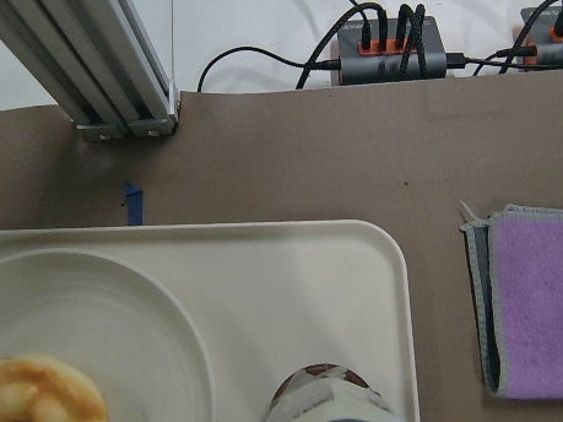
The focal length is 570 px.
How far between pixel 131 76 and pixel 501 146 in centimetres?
25.0

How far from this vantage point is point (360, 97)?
0.406 meters

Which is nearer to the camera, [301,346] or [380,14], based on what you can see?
[301,346]

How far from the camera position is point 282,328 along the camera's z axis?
36.0 cm

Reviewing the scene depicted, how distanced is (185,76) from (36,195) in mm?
196

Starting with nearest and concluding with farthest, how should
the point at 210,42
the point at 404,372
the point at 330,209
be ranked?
1. the point at 404,372
2. the point at 330,209
3. the point at 210,42

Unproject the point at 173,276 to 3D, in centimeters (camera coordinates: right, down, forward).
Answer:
(-7.0, 4.2, 37.2)

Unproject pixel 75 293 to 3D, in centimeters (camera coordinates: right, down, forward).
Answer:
(-12.9, 5.2, 36.3)

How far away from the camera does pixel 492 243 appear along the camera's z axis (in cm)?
36.3

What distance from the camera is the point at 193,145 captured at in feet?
1.311

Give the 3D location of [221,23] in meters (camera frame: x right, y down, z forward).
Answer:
(-0.058, -0.181, 0.548)

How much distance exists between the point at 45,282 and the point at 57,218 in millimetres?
48

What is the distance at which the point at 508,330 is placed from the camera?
0.342m

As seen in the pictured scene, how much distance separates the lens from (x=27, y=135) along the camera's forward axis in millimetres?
407

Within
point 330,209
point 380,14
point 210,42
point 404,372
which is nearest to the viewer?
point 404,372

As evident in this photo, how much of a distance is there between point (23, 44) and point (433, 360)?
29.3 cm

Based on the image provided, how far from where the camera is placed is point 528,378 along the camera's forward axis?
12.93 inches

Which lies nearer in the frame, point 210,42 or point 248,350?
point 248,350

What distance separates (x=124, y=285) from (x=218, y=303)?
5.9cm

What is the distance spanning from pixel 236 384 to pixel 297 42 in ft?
1.079

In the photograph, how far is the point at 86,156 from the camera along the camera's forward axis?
400 millimetres

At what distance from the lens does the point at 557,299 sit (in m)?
0.347

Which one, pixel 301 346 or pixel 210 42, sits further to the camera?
pixel 210 42
